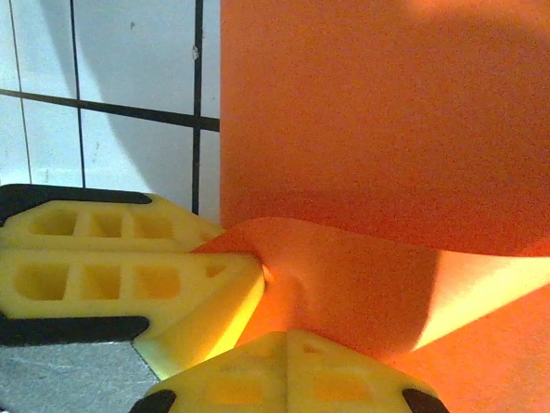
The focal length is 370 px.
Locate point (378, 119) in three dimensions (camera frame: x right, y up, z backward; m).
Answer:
(0.021, 0.018, -0.075)

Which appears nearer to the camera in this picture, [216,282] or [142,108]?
[216,282]

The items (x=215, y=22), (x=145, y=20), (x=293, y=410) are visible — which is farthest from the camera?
(x=145, y=20)

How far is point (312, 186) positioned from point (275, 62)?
3.2 centimetres

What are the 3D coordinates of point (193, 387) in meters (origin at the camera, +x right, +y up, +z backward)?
(-0.015, -0.032, -0.065)

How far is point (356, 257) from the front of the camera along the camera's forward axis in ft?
0.260

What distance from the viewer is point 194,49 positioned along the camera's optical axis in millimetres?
115

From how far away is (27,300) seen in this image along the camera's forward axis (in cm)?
7.4

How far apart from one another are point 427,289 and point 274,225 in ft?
0.129

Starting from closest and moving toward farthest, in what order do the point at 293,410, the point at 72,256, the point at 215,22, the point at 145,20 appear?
1. the point at 293,410
2. the point at 72,256
3. the point at 215,22
4. the point at 145,20

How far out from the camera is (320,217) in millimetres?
89

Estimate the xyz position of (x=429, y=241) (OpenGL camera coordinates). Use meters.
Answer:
(0.031, -0.007, -0.072)

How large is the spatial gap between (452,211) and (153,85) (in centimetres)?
11.1

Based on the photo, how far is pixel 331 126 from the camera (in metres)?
0.083

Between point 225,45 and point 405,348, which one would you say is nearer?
point 405,348

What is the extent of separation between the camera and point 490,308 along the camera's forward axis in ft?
0.212

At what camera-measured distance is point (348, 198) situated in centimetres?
8.3

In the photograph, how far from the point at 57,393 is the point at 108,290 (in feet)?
0.075

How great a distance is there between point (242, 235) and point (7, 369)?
2.23 inches

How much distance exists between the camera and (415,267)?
70 millimetres

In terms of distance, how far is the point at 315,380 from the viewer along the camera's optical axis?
0.068 m

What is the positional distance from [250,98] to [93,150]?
115 millimetres

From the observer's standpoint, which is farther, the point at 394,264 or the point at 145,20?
the point at 145,20
